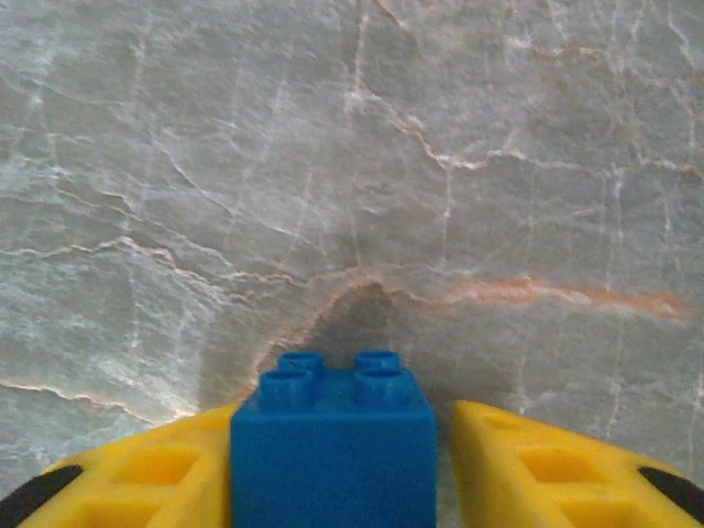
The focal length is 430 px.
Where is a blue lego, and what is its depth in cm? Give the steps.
Location: (330, 440)
Endpoints: (230, 439), (436, 439)
Size in pixels = 436 - 230 = 206 px
True size ~ 3.3 cm
Distance from the camera = focal length * true size / size in pixels = 430 * 3.3 / 206 = 6.9 cm
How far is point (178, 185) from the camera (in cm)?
9.8
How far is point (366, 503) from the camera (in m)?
0.07
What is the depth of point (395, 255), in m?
0.10
